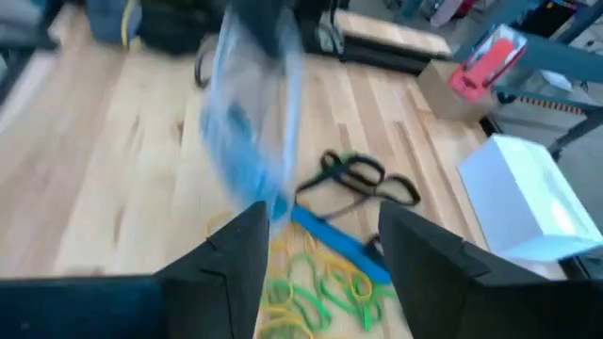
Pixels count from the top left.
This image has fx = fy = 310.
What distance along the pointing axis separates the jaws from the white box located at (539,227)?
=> 218 millimeters
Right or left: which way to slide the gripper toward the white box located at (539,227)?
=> right
